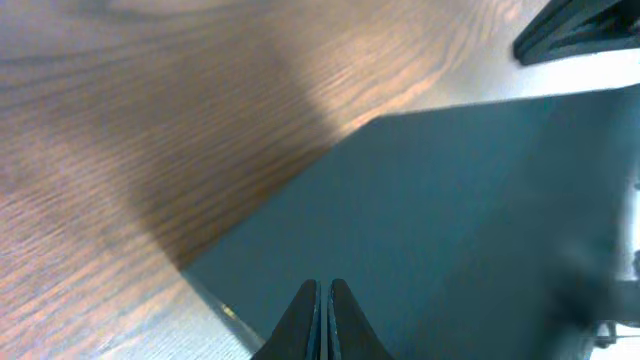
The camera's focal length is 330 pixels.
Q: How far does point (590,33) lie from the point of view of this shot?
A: Around 19.0cm.
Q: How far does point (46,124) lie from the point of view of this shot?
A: Around 25.2cm.
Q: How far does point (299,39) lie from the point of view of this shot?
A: Around 38.9cm.
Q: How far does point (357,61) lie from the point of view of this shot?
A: Around 42.6cm.
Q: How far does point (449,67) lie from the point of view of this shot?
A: Around 51.8cm.
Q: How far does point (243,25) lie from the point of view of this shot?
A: Around 35.6cm.
